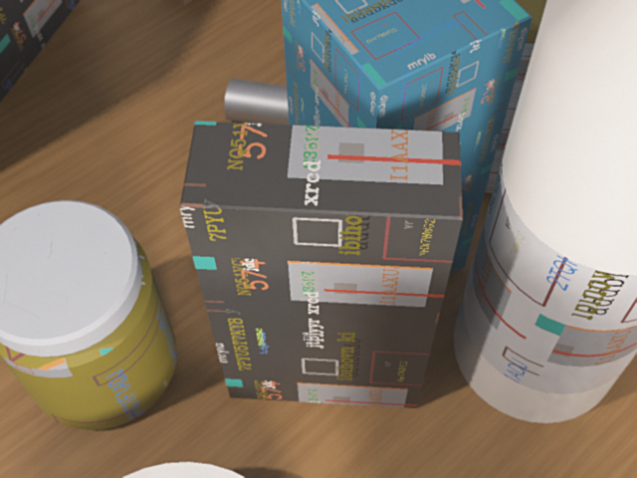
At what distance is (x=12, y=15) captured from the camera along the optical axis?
54.2 centimetres

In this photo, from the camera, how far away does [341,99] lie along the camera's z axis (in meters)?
0.34

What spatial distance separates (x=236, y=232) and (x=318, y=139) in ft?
0.15

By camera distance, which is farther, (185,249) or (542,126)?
(185,249)

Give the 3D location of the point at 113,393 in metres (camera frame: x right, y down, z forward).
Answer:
(-0.097, 0.074, 0.406)

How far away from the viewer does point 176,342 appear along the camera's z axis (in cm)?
46.8

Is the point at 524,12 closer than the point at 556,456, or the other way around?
the point at 524,12

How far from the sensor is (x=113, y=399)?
1.348ft

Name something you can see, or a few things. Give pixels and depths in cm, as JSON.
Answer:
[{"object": "box", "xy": [322, 256], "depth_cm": 32.0}]

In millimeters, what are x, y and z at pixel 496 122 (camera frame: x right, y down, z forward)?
(79, -51, 377)

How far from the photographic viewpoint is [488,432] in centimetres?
43.9

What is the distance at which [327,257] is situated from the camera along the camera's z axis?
32.0 cm

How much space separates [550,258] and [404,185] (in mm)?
66

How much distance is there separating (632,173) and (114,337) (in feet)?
0.74

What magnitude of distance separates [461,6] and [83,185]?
284 millimetres

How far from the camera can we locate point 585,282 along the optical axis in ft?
1.05

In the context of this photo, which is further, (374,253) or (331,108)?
(331,108)

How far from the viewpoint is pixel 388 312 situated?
0.35 metres
